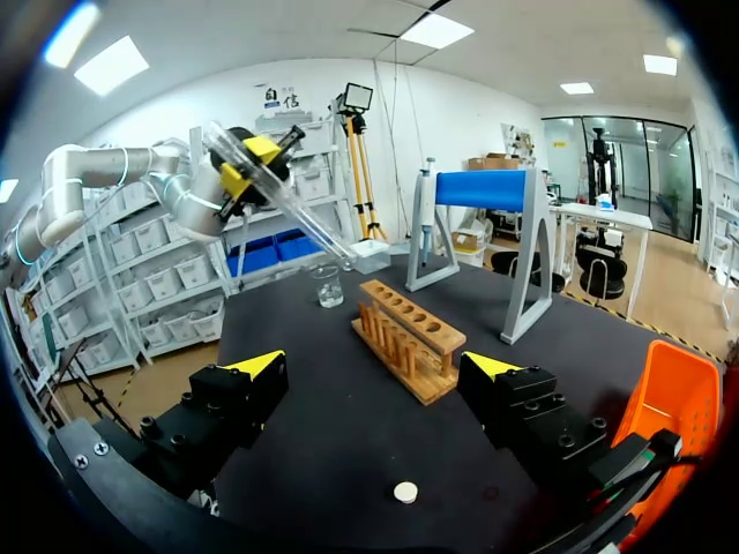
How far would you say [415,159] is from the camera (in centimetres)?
280.5

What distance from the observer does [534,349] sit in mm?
314

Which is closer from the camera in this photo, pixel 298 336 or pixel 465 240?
pixel 298 336

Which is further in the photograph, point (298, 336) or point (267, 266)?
point (267, 266)

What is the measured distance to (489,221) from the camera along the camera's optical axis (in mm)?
3056

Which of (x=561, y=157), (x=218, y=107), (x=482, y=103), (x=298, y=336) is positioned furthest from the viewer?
(x=561, y=157)

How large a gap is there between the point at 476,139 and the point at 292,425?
13.336 feet

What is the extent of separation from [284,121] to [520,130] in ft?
14.016

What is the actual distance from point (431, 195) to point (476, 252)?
197.8cm

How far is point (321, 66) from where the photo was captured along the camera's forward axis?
1968 millimetres

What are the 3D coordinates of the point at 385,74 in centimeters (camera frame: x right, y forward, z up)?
(13.0, 230.6, 241.4)

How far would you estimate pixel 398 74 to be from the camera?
2378 mm

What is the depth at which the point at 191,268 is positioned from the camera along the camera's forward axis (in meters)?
1.558

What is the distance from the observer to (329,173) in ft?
7.285

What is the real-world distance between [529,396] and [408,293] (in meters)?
0.510

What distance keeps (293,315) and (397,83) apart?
3.113 m

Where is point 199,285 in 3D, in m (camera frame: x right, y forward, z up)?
(-1.449, 1.634, -0.135)

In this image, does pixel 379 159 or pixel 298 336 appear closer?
pixel 298 336

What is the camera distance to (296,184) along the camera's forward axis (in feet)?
5.721

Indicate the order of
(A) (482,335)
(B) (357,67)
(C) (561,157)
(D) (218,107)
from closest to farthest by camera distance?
(A) (482,335), (D) (218,107), (B) (357,67), (C) (561,157)

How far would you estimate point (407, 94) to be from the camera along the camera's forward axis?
8.230 ft

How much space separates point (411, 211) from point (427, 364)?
9.180 ft

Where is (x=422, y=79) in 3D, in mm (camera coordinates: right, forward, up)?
(648, 2534, 2598)
